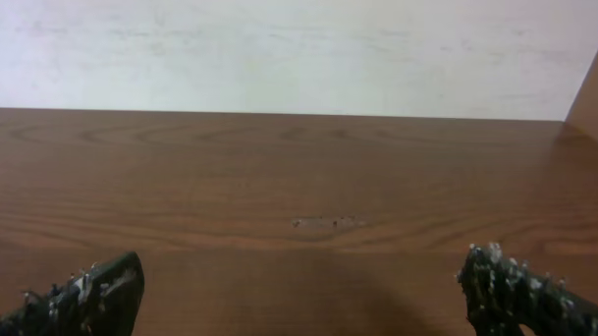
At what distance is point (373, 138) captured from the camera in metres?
0.536

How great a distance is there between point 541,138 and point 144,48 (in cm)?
71.2

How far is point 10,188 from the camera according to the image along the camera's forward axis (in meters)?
0.389

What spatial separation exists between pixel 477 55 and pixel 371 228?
414 millimetres

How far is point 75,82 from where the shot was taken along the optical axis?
0.570 meters

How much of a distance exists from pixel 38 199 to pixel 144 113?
0.849 ft

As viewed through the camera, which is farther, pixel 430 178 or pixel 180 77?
pixel 180 77

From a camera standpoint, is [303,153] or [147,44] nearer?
[303,153]

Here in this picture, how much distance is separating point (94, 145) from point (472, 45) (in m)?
0.649

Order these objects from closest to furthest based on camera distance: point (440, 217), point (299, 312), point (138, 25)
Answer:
point (299, 312)
point (440, 217)
point (138, 25)

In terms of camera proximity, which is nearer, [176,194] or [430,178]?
[176,194]

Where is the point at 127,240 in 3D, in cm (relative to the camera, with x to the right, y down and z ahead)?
(-17.7, 7.4, 32.4)

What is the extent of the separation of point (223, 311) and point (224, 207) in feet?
0.442

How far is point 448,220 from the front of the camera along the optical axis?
14.48 inches

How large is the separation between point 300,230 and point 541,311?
0.286 meters

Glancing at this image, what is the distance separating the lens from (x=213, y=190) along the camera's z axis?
0.402 metres

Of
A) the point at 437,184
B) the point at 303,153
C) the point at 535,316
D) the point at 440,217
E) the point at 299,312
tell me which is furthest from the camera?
the point at 303,153

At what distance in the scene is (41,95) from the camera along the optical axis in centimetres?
58.1

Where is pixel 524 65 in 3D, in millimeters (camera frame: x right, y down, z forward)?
(408, -186, 575)

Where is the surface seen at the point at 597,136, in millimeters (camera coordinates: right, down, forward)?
(531, -57, 568)

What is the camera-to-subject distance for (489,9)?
1.727ft

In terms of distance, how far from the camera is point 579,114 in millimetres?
603

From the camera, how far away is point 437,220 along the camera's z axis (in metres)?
0.367
